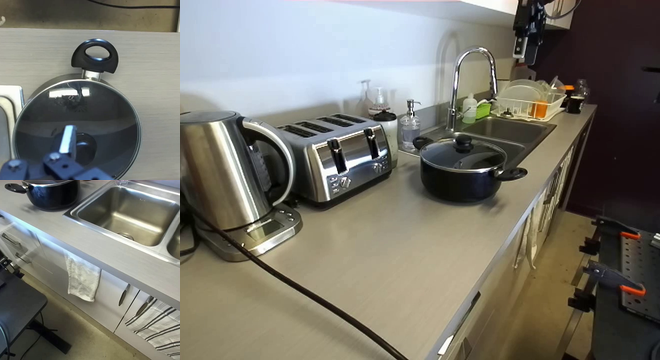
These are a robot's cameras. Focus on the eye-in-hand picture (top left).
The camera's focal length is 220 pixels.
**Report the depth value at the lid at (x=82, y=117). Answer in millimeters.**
Approx. 441 mm

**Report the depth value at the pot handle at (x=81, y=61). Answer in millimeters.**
Approx. 393 mm

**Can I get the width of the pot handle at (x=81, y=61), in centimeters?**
Approx. 7.8 cm

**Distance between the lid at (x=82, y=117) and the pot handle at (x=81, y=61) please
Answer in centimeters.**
Approx. 11.2 cm

